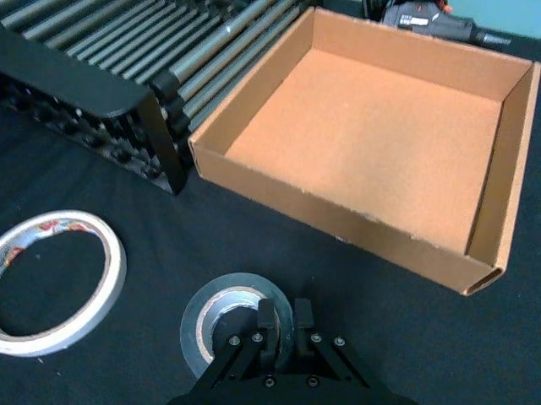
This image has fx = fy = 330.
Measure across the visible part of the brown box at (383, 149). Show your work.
True size ~ 20.2 cm
Edges: (217, 108), (520, 183)
Size in the image = sqrt((520 - 217)**2 + (183 - 108)**2) = 312 px
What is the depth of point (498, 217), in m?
0.194
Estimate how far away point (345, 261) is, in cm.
21.5
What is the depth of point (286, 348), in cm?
17.4
